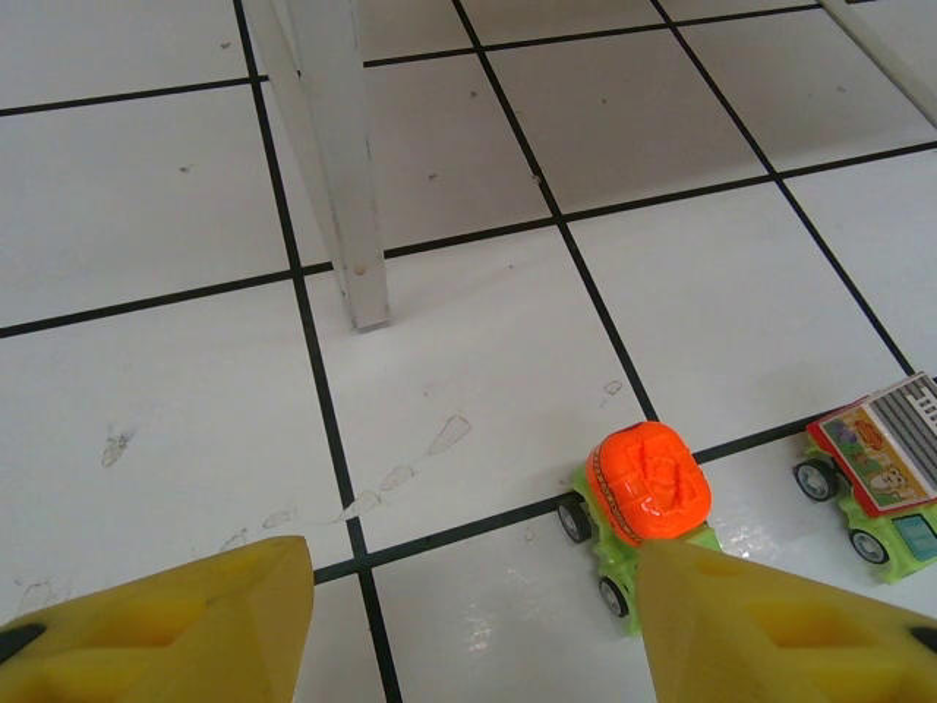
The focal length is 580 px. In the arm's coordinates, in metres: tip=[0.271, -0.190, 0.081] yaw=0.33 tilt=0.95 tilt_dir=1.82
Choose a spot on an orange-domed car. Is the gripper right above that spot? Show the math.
Orange-domed car: at (646, 484)
Where the gripper would land: (442, 604)
Error right in the image ≈ 0.047 m
Error up in the image ≈ 0.024 m
Image right, in the arm's axes = (cos(yaw), sin(yaw)) = (cos(0.33), sin(0.33)) = (0.946, 0.324)
Image up, in the arm's axes = (-sin(yaw), cos(yaw)) = (-0.324, 0.946)
Move = error right * image right + error up * image up = 0.047 * (0.946, 0.324) + 0.024 * (-0.324, 0.946) = (0.037, 0.038) m
Target = tip + move = (0.271, -0.190) + (0.037, 0.038) = (0.308, -0.152) m
Length of the move = sqrt(0.037^2 + 0.038^2) = 0.053 m
Lined up (within 0.02 m)? 0.053 >= 0.02, so no
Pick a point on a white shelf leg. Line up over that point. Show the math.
White shelf leg: at (341, 161)
Where the gripper would land: (442, 604)
Error right in the image ≈ -0.029 m
Error up in the image ≈ 0.083 m
Image right, in the arm's axes = (cos(yaw), sin(yaw)) = (cos(0.33), sin(0.33)) = (0.946, 0.324)
Image up, in the arm's axes = (-sin(yaw), cos(yaw)) = (-0.324, 0.946)
Move = error right * image right + error up * image up = -0.029 * (0.946, 0.324) + 0.083 * (-0.324, 0.946) = (-0.054, 0.069) m
Target = tip + move = (0.271, -0.190) + (-0.054, 0.069) = (0.217, -0.121) m
Length of the move = sqrt((-0.054)^2 + 0.069^2) = 0.088 m
Already lined up (within 0.02 m)? 0.088 >= 0.02, so no
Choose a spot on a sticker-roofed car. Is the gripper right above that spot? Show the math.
Sticker-roofed car: at (883, 456)
Where the gripper would land: (442, 604)
Error right in the image ≈ 0.116 m
Error up in the image ≈ 0.034 m
Image right, in the arm's axes = (cos(yaw), sin(yaw)) = (cos(0.33), sin(0.33)) = (0.946, 0.324)
Image up, in the arm's axes = (-sin(yaw), cos(yaw)) = (-0.324, 0.946)
Move = error right * image right + error up * image up = 0.116 * (0.946, 0.324) + 0.034 * (-0.324, 0.946) = (0.099, 0.070) m
Target = tip + move = (0.271, -0.190) + (0.099, 0.070) = (0.370, -0.120) m
Length of the move = sqrt(0.099^2 + 0.070^2) = 0.121 m
Lined up (within 0.02 m)? 0.121 >= 0.02, so no
